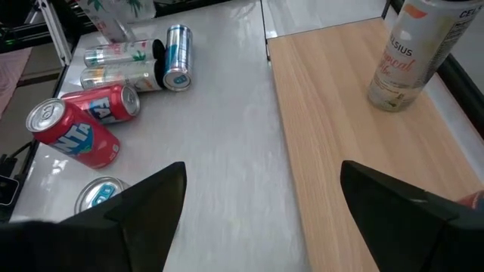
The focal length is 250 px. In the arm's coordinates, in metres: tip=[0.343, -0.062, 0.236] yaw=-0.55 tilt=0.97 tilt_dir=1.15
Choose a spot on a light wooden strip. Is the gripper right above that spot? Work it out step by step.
Light wooden strip: pixel (338, 129)
Going straight down, the gripper lands at: (285, 257)
Gap right in the image ≈ 0.086 m
Gap up in the image ≈ 0.147 m
Image right, in the arm's axes = (cos(yaw), sin(yaw)) = (cos(-0.55), sin(-0.55)) = (0.853, -0.523)
Image up, in the arm's axes = (-sin(yaw), cos(yaw)) = (0.523, 0.853)
Move = gap right * image right + gap up * image up = 0.086 * (0.853, -0.523) + 0.147 * (0.523, 0.853) = (0.150, 0.080) m
Goal = tip + move = (0.343, -0.062) + (0.150, 0.080) = (0.493, 0.018) m
Distance to move = sqrt(0.150^2 + 0.080^2) = 0.170 m
Lined up (within 0.02 m)? 0.170 >= 0.02, so no
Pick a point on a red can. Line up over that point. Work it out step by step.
Red can: pixel (110, 102)
Going straight down, the gripper lands at: (285, 257)
Gap right in the image ≈ -0.271 m
Gap up in the image ≈ 0.235 m
Image right, in the arm's axes = (cos(yaw), sin(yaw)) = (cos(-0.55), sin(-0.55)) = (0.853, -0.523)
Image up, in the arm's axes = (-sin(yaw), cos(yaw)) = (0.523, 0.853)
Move = gap right * image right + gap up * image up = -0.271 * (0.853, -0.523) + 0.235 * (0.523, 0.853) = (-0.108, 0.342) m
Goal = tip + move = (0.343, -0.062) + (-0.108, 0.342) = (0.235, 0.280) m
Distance to move = sqrt((-0.108)^2 + 0.342^2) = 0.359 m
Already lined up (within 0.02 m)? 0.359 >= 0.02, so no
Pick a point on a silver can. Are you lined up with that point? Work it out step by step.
Silver can: pixel (104, 187)
Going straight down, the gripper lands at: (285, 257)
Gap right in the image ≈ -0.170 m
Gap up in the image ≈ 0.048 m
Image right, in the arm's axes = (cos(yaw), sin(yaw)) = (cos(-0.55), sin(-0.55)) = (0.853, -0.523)
Image up, in the arm's axes = (-sin(yaw), cos(yaw)) = (0.523, 0.853)
Move = gap right * image right + gap up * image up = -0.170 * (0.853, -0.523) + 0.048 * (0.523, 0.853) = (-0.120, 0.130) m
Goal = tip + move = (0.343, -0.062) + (-0.120, 0.130) = (0.223, 0.068) m
Distance to move = sqrt((-0.120)^2 + 0.130^2) = 0.177 m
Lined up (within 0.02 m)? 0.177 >= 0.02, so no
